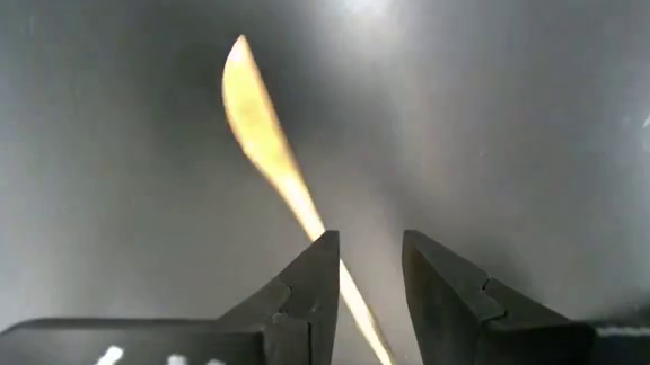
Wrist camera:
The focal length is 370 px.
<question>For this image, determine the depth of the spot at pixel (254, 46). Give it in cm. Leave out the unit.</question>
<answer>13.2</answer>
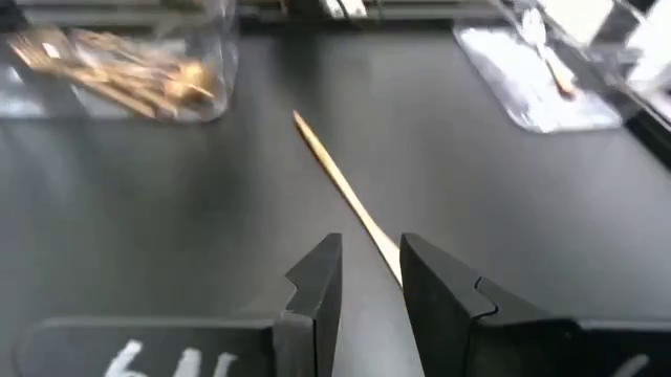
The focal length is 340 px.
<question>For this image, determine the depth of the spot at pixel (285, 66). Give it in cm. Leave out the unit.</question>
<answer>41.9</answer>
